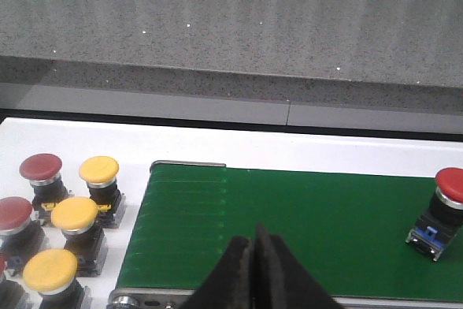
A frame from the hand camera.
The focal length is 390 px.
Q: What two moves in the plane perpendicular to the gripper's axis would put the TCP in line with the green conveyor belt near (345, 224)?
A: Right by 9.1 cm; down by 10.1 cm.
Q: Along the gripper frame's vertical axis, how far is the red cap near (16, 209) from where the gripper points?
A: Down by 8.0 cm.
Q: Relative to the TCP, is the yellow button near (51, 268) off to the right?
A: No.
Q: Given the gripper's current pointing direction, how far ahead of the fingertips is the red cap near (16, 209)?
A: 22.0 cm.
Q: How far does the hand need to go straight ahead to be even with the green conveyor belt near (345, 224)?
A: 22.7 cm.
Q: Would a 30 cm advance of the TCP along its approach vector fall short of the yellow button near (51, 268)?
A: No.
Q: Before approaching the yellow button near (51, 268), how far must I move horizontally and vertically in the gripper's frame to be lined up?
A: Left by 15.3 cm; down by 10.4 cm.
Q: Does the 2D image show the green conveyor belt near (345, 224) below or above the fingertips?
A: Above.
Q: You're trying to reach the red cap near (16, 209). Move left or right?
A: Left.
